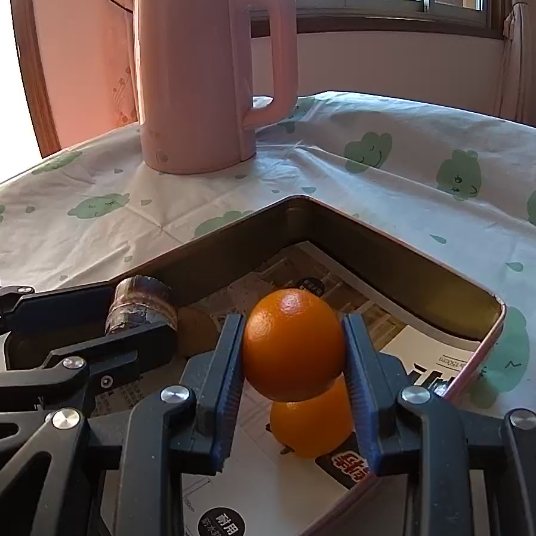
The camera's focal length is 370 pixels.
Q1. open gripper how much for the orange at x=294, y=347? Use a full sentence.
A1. The orange at x=294, y=347 measures 0.031 m across.

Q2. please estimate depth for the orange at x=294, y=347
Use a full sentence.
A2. In this image, the depth of the orange at x=294, y=347 is roughly 0.102 m.

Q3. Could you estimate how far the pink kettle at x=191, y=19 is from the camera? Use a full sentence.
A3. The z-distance from the camera to the pink kettle at x=191, y=19 is 0.304 m.

